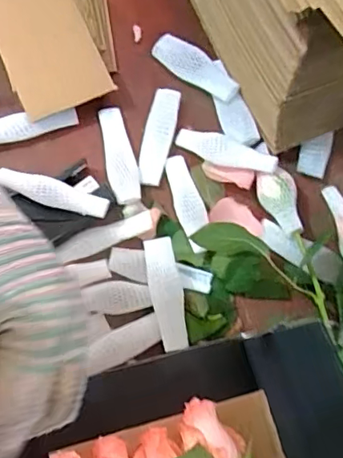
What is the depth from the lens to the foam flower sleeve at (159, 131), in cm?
46.0
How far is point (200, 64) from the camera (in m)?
0.458
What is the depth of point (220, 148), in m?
0.442
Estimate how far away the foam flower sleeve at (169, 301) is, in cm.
42.4
